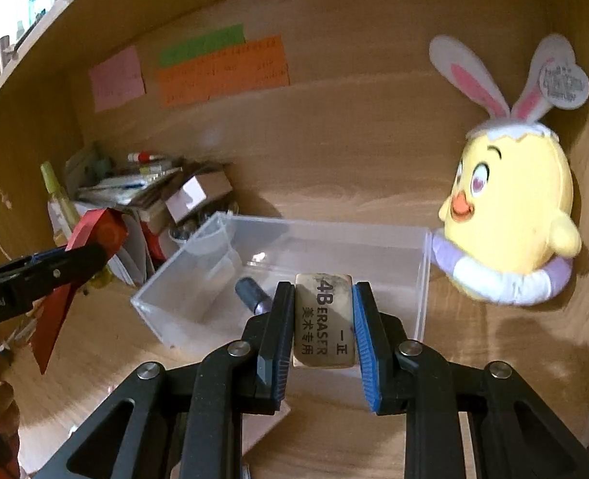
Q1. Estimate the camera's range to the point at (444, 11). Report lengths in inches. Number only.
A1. 9

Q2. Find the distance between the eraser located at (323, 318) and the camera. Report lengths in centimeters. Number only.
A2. 11

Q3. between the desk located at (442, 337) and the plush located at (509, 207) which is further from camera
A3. desk

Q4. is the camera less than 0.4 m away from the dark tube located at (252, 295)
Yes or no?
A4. Yes

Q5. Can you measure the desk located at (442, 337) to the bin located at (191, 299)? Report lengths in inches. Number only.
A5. 11

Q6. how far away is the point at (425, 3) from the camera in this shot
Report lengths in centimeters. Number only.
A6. 22

